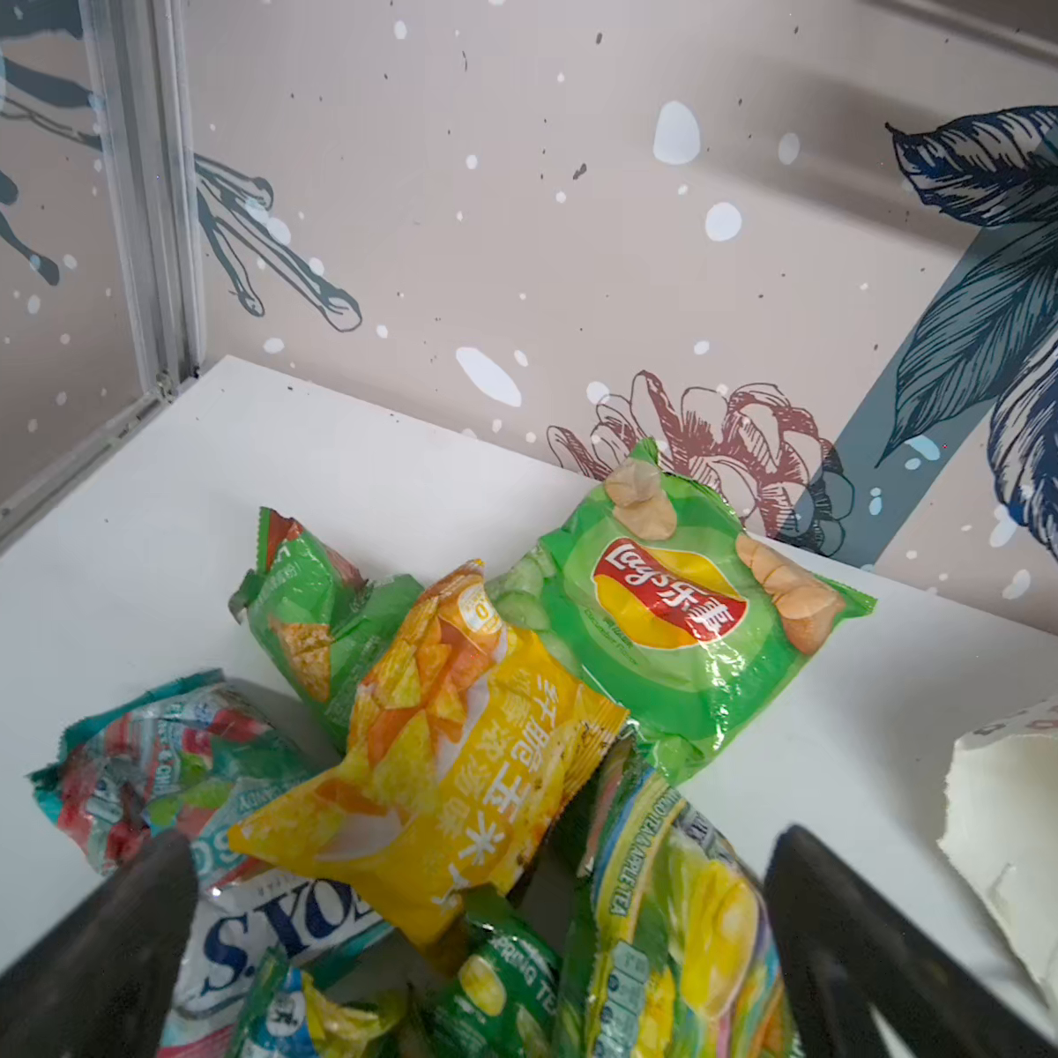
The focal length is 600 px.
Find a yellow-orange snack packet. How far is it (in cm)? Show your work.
Pixel: (478, 736)
Opposite edges: (350, 884), (543, 646)
Span in pixels = sqrt((543 - 350)^2 + (884 - 646)^2) = 306 px
Physical span ≈ 10.8 cm
Depth = focal length * physical span / span in pixels = 600 * 10.8 / 306 = 21.2 cm
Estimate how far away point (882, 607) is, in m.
0.481
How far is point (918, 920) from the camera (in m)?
0.308
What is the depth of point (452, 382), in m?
0.507
